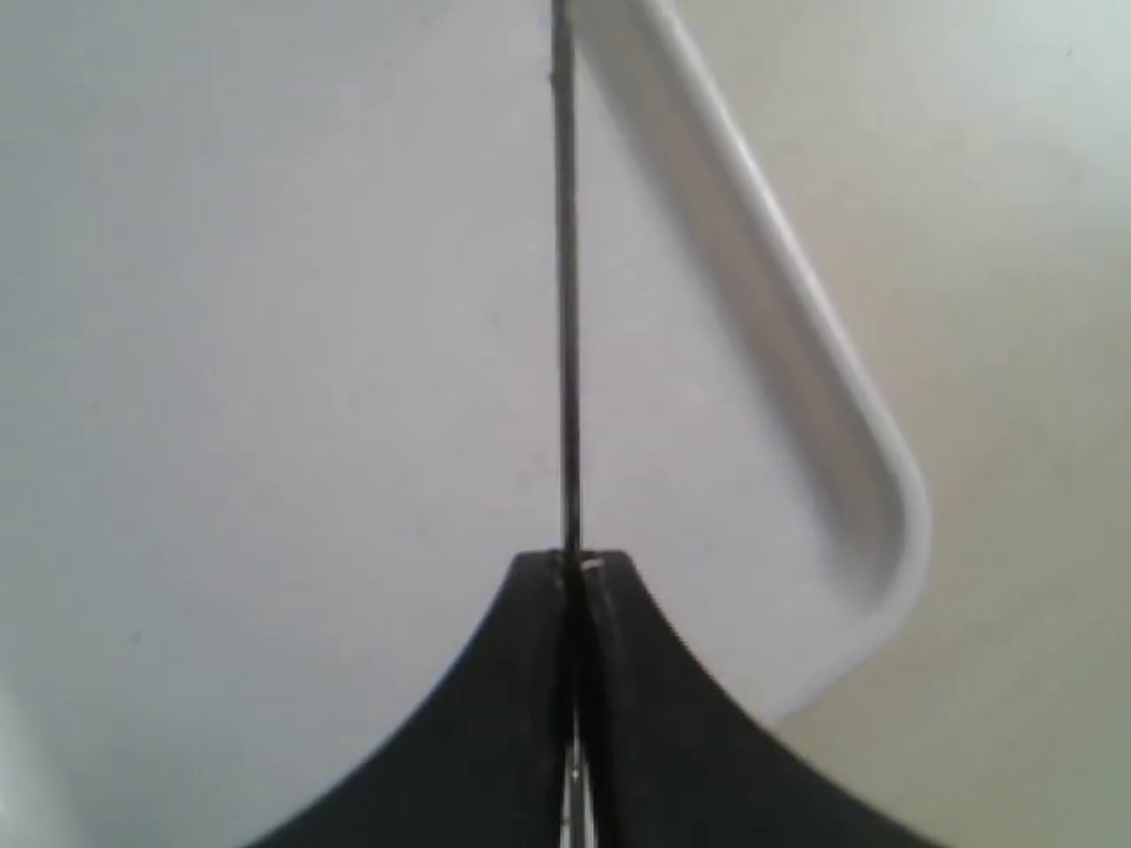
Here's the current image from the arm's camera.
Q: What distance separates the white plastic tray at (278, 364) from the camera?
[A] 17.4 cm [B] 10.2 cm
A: A
